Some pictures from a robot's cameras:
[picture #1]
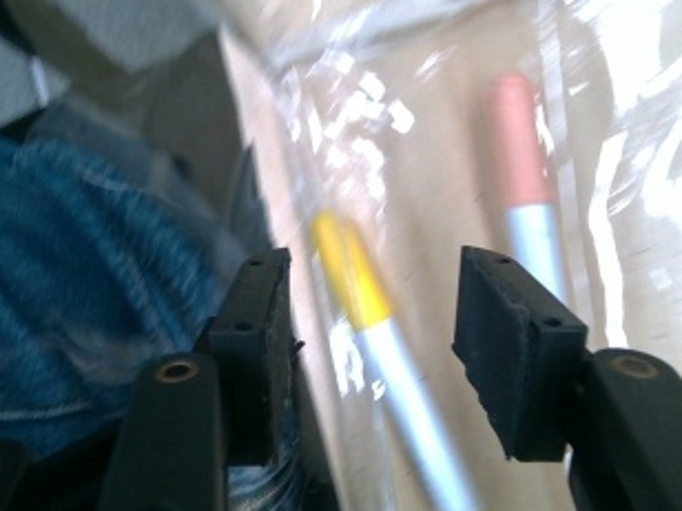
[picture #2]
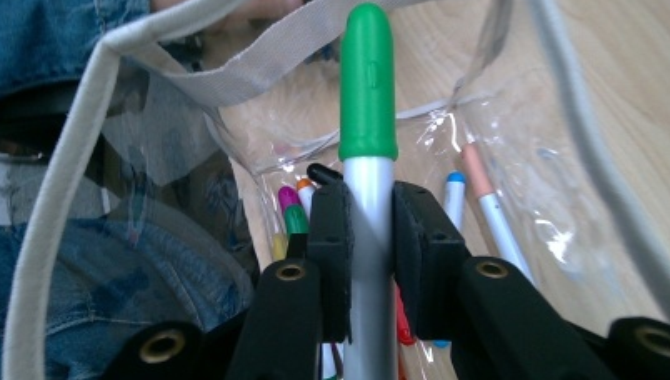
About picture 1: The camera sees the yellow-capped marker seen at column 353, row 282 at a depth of 181 millimetres.
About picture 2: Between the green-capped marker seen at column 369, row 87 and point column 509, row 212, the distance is 229 millimetres.
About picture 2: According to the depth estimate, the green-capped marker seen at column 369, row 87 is 115 millimetres from the camera.
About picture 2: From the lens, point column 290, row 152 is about 330 millimetres away.
